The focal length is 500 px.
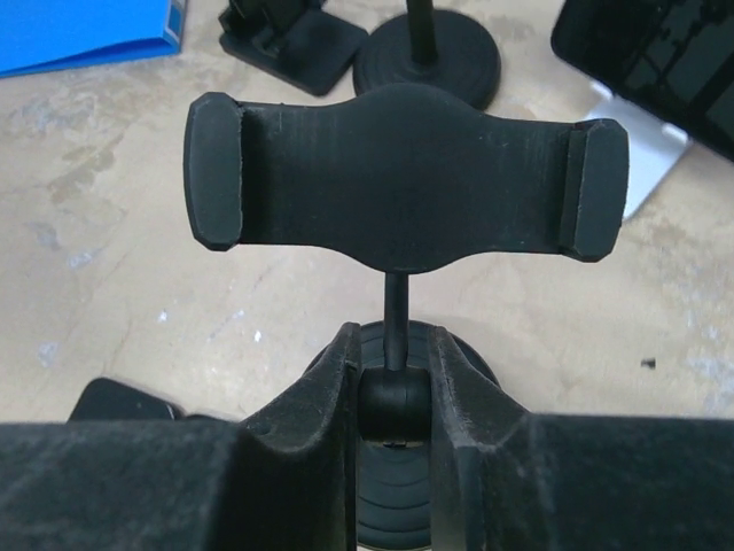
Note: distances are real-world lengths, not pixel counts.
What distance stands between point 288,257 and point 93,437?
0.315 meters

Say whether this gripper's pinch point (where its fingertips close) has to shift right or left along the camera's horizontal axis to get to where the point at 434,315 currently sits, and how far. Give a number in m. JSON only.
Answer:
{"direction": "right", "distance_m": 0.034}

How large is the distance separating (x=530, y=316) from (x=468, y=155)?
229 mm

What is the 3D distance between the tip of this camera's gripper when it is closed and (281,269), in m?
0.208

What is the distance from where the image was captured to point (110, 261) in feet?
1.223

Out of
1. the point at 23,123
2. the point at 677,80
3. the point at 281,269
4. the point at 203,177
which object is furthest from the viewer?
the point at 23,123

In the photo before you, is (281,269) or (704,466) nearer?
(704,466)

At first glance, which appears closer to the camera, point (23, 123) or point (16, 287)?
point (16, 287)

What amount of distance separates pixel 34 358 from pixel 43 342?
1.2 cm

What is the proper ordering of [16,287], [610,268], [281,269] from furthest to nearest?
[16,287] → [281,269] → [610,268]

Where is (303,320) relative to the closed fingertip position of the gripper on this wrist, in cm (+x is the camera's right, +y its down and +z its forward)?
(-5.0, 1.2, 18.0)

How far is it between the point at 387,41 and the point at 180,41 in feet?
0.615

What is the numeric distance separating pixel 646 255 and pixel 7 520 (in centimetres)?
33.6

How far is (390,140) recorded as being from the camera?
0.092 m

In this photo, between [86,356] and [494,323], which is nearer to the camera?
[494,323]

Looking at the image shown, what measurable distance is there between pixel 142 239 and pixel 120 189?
5.0cm

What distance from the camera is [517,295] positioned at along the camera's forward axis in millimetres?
308

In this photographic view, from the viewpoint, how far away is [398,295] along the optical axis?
122 mm

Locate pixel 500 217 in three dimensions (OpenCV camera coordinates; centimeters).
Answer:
(2.6, -1.1, 9.6)

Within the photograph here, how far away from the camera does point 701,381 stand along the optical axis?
270 millimetres

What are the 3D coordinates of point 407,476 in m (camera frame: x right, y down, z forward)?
(0.020, 0.099, 0.242)

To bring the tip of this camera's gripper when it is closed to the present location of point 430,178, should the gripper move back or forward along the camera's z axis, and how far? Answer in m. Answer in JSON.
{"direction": "back", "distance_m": 0.055}

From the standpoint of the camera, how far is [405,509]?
237 mm

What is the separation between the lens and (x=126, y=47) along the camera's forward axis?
440 millimetres

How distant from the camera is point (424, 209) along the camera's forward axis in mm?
95

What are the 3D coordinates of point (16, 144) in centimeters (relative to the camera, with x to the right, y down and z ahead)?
(-29.0, -10.9, 43.3)

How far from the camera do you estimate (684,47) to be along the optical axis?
0.253 m
